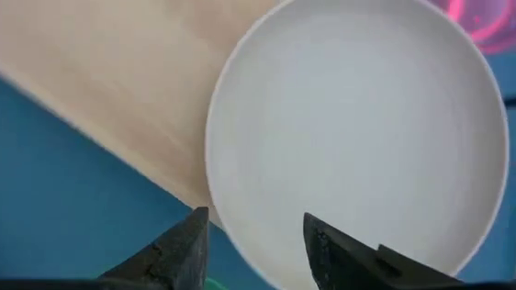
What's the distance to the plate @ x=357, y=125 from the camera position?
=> 8.5 inches
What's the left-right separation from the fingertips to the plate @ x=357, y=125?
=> 3.4 inches to the right
